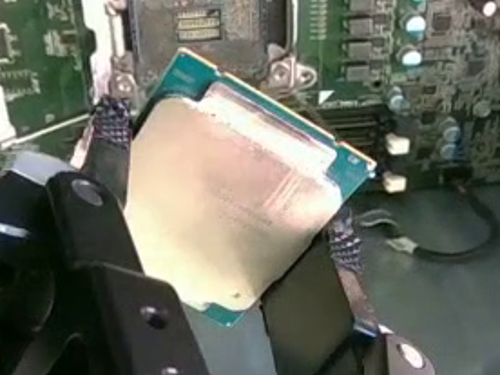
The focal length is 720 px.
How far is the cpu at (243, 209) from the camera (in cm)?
14.8
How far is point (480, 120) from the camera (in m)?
0.33
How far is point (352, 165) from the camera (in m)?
0.14
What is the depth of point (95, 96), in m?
0.32
